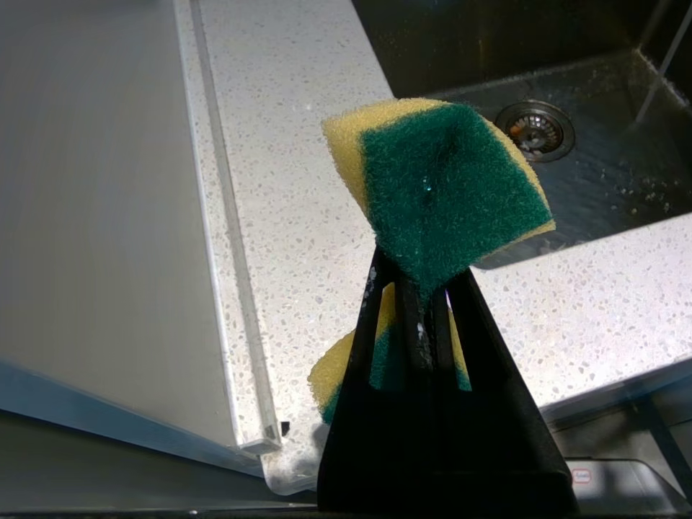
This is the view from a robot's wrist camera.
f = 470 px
foreground pick, the point at [179, 63] vs the point at [567, 170] ... The point at [179, 63]
the point at [564, 361] depth value ... 29.2 centimeters
camera depth of the point at [272, 174] ... 38.8 centimeters
the point at [220, 397] camera range ... 25.5 centimeters
